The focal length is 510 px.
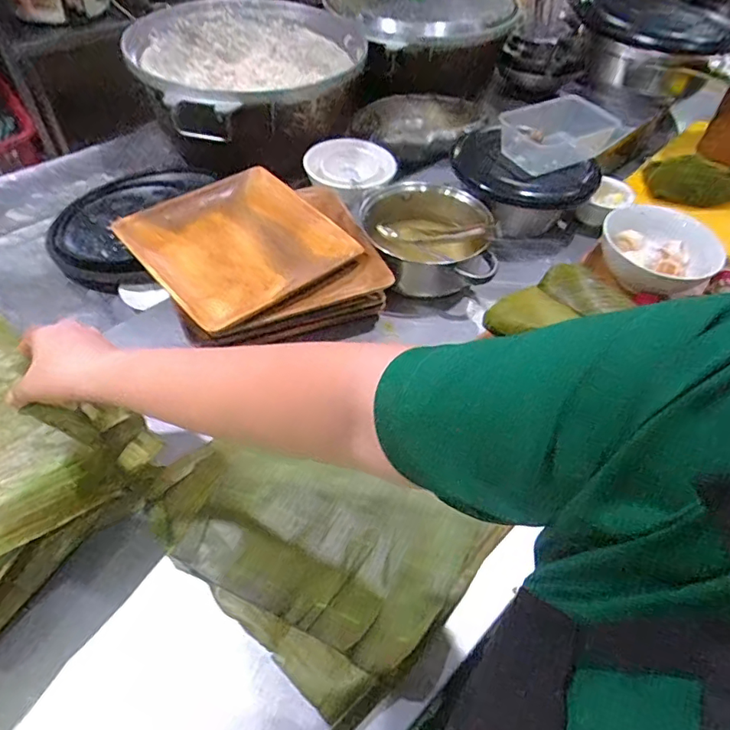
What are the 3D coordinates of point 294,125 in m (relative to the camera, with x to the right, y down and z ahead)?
(-0.139, -0.472, 1.011)

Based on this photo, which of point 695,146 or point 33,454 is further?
point 695,146

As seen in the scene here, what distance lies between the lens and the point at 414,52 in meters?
1.218

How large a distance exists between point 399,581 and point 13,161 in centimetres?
260.5

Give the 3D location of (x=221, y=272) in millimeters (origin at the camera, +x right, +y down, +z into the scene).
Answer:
(-198, -127, 709)

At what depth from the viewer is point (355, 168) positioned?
1.116 m

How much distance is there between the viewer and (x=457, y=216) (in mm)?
833

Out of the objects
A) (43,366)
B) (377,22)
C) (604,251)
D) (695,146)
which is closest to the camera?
(43,366)

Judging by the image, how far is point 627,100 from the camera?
1.127 m

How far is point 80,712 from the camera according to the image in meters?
0.450

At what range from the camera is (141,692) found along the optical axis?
1.507ft

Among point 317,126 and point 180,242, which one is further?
point 317,126

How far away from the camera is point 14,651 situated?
471 mm

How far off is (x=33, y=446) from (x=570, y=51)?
134.4 centimetres

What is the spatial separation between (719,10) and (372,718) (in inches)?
74.92

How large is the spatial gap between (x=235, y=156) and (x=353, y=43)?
0.473 meters

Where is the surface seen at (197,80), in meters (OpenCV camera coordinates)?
(-0.410, -0.694, 1.253)

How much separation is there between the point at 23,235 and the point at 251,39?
787mm

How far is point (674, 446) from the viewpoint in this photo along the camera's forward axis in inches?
7.41

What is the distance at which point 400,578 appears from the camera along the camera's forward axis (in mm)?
503

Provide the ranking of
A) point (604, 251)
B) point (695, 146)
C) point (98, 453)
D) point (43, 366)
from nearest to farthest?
point (43, 366)
point (98, 453)
point (604, 251)
point (695, 146)

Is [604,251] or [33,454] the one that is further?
[604,251]

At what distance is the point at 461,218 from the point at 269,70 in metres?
0.873
